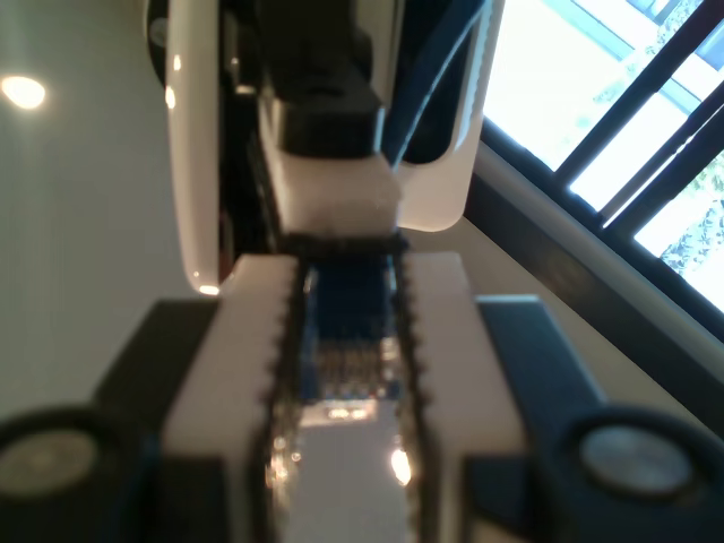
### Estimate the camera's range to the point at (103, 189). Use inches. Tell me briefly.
In this image, the depth of the point at (103, 189) is roughly 58.1 inches.

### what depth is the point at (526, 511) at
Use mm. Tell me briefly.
In this image, the depth of the point at (526, 511) is roughly 70 millimeters.

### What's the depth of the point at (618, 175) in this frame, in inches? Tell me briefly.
The point at (618, 175) is at a depth of 83.4 inches.

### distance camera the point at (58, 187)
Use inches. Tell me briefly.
The camera sees the point at (58, 187) at a depth of 55.9 inches.

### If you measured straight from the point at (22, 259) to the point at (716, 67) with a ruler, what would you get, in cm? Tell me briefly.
As the crow flies, the point at (22, 259) to the point at (716, 67) is 181.6 centimeters.

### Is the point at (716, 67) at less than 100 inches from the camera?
Yes.

